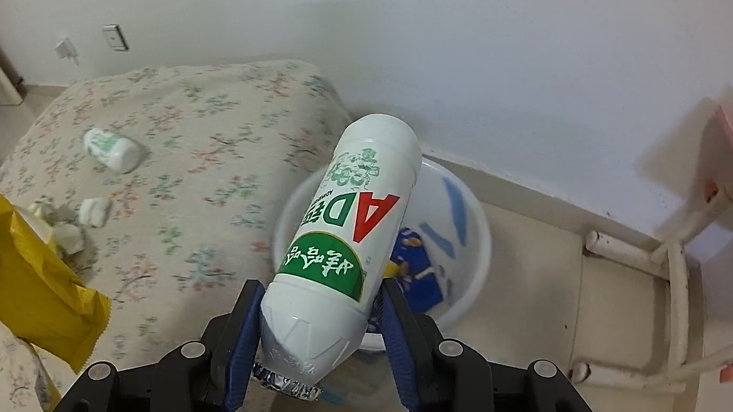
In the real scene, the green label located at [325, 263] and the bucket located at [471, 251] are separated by 21.8 cm, point to point.
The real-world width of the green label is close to 1.6 cm.
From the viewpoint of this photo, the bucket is 27.2 cm away.
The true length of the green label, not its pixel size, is 2.6 cm.
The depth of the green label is 10.2 cm.
